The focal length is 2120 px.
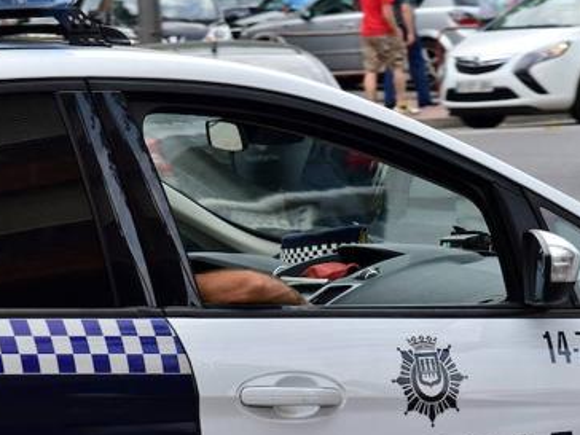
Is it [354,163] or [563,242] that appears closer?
[563,242]

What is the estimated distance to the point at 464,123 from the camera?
21242 millimetres

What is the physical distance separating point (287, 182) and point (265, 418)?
3102mm

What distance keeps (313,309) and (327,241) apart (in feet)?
4.03

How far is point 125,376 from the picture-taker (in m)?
3.64

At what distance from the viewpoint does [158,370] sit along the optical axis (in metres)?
3.68

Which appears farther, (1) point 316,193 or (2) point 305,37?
(2) point 305,37

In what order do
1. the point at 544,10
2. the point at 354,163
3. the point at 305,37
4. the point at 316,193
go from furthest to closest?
1. the point at 305,37
2. the point at 544,10
3. the point at 316,193
4. the point at 354,163

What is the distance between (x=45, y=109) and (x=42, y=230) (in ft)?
0.74

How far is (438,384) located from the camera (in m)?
3.88

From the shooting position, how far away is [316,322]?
3.87 meters

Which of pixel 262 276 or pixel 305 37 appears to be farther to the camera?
pixel 305 37

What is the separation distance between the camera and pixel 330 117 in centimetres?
398

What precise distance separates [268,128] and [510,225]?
511 millimetres

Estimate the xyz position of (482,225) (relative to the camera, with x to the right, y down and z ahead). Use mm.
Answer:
(419, 17, 4624)

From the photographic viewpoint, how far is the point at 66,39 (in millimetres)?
4200

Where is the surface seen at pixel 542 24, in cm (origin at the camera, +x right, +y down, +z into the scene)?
(240, -183, 2013)

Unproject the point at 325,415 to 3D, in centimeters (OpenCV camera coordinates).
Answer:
(6, 35, 380)

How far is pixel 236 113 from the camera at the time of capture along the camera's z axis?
12.9 feet

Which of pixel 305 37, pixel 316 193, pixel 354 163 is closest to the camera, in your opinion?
pixel 354 163

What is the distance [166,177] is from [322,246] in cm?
66

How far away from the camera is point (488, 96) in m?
19.9

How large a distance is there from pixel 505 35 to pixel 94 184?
54.3 ft
